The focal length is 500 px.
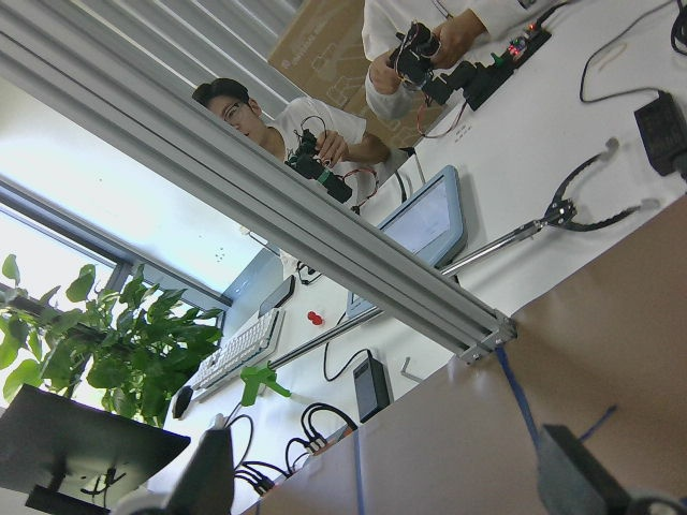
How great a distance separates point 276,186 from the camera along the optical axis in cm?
41.3

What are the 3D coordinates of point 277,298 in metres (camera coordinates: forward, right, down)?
(1.343, -0.184, 0.111)

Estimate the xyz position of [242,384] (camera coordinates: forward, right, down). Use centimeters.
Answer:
(126.4, -26.2, 32.2)

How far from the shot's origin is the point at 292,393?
1024 millimetres

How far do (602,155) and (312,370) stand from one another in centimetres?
64.5

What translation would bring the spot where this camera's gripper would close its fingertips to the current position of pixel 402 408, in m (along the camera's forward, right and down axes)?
(0.460, 0.058, 0.130)

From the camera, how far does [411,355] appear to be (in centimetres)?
77.8

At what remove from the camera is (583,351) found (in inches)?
18.25

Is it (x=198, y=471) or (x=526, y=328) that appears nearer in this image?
(x=198, y=471)

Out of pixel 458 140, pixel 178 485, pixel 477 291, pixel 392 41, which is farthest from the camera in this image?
pixel 392 41

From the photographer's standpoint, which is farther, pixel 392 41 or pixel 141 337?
pixel 141 337

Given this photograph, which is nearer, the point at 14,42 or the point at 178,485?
the point at 178,485

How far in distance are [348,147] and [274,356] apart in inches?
24.19

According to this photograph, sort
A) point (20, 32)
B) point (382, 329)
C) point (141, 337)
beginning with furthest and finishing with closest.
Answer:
point (141, 337) > point (382, 329) > point (20, 32)

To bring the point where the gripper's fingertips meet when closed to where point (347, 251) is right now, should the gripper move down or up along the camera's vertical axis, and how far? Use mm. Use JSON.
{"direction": "up", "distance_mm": 63}

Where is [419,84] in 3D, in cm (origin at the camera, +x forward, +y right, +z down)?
(107.9, 15.9, -37.5)

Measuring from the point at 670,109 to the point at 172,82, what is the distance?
55.7cm

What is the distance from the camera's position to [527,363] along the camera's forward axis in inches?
19.87

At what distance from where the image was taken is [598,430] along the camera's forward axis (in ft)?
1.363

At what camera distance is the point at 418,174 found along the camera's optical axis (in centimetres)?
108.1

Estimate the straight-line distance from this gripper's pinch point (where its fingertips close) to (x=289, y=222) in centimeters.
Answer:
29.5

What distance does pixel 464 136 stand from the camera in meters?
1.008

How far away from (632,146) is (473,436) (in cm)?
42.3

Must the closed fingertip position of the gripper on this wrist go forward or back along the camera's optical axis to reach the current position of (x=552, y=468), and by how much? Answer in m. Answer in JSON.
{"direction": "back", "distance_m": 0.026}

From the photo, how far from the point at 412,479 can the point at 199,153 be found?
16.05 inches

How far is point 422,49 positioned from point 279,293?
69.7 centimetres

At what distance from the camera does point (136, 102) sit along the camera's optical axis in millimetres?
369
